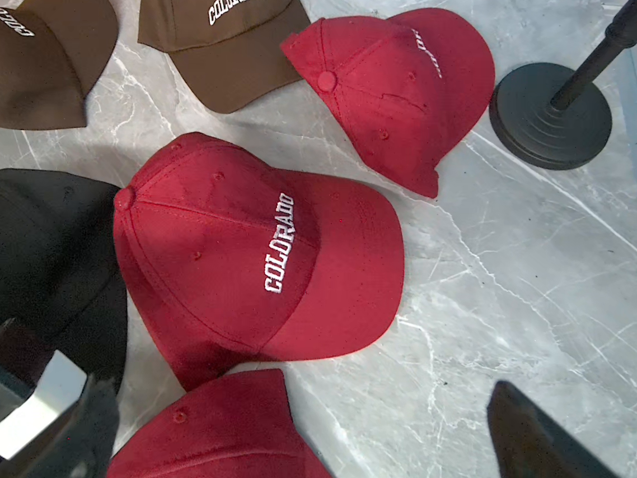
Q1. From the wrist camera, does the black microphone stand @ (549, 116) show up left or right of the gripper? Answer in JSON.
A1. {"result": "right"}

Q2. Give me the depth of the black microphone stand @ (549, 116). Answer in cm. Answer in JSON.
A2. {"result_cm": 37.6}

